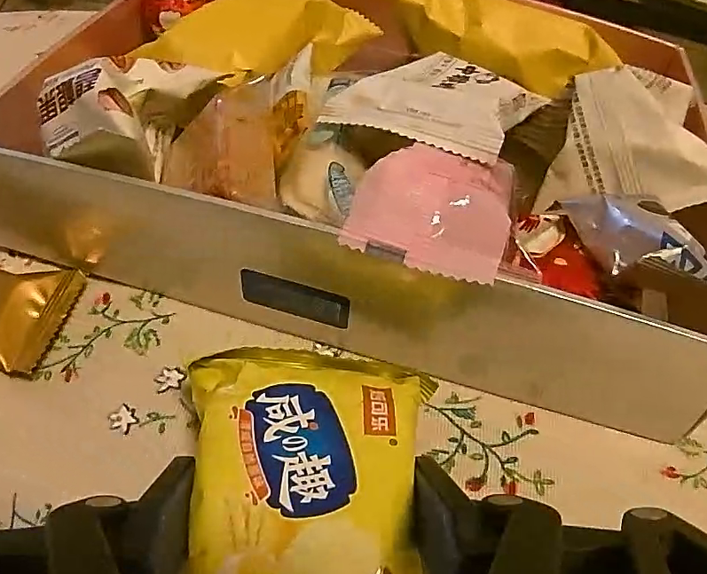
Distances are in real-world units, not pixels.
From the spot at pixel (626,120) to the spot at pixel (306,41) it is 137 mm.
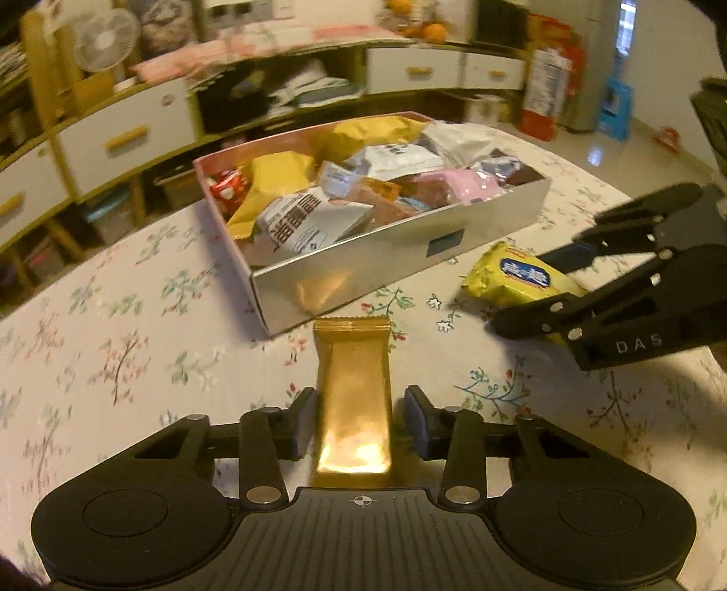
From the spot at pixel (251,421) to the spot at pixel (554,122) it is 1795 mm.
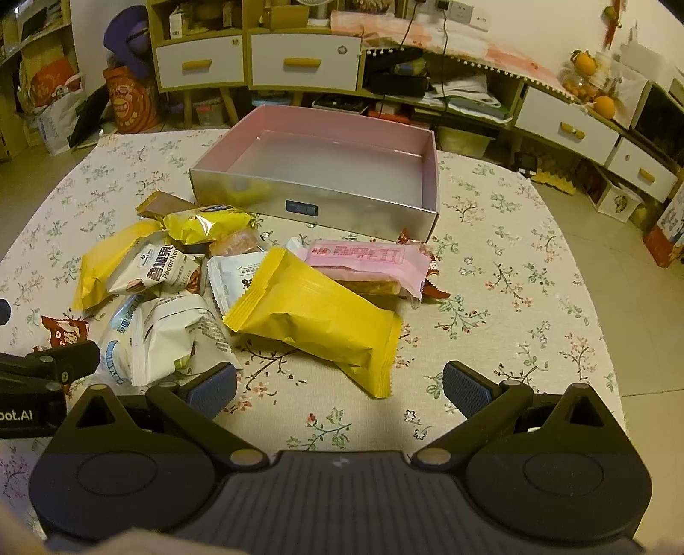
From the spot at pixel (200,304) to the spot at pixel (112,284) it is 67 mm.
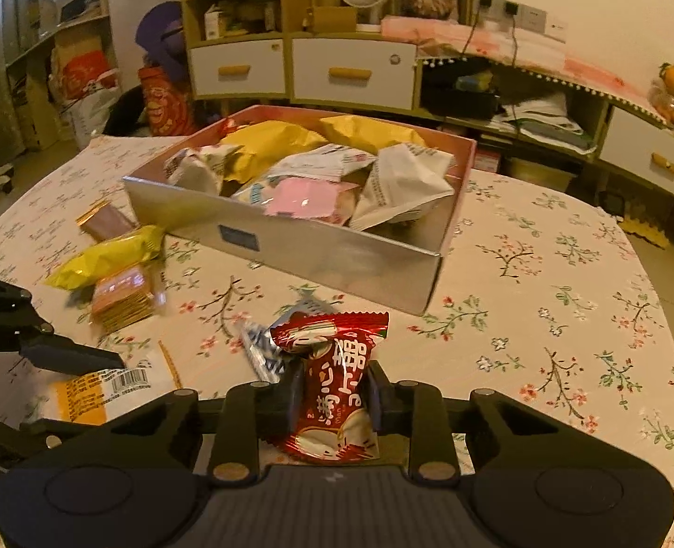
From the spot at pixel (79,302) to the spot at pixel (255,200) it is 155 mm.
